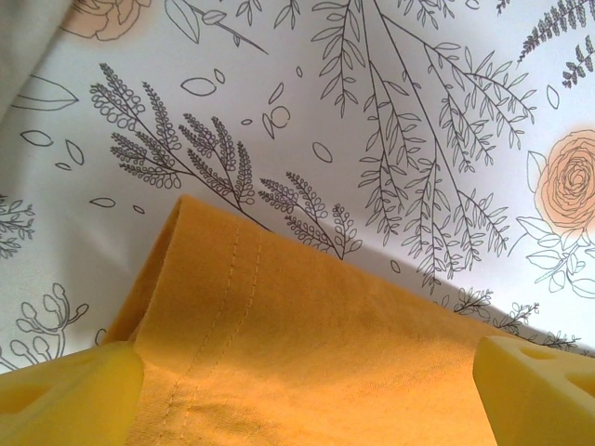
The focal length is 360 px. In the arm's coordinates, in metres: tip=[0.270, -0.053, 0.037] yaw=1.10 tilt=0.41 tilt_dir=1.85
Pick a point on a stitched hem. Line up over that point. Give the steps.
Stitched hem: pixel (232, 306)
Spot straight below the gripper: (305, 353)
Error right in the picture ≈ -0.018 m
Error up in the picture ≈ 0.016 m
Picture right, in the arm's axes = (cos(yaw), sin(yaw)) = (cos(1.10), sin(1.10)) = (0.454, 0.891)
Picture up, in the arm's axes = (-sin(yaw), cos(yaw)) = (-0.891, 0.454)
Move = error right × picture right + error up × picture up = -0.018 × (0.454, 0.891) + 0.016 × (-0.891, 0.454) = (-0.022, -0.009) m
Target = tip + move = (0.270, -0.053) + (-0.022, -0.009) = (0.248, -0.062) m
Length of the move = √((-0.022)² + (-0.009)²) = 0.024 m
Already lined up (within 0.02 m)? 0.024 ≥ 0.02, so no
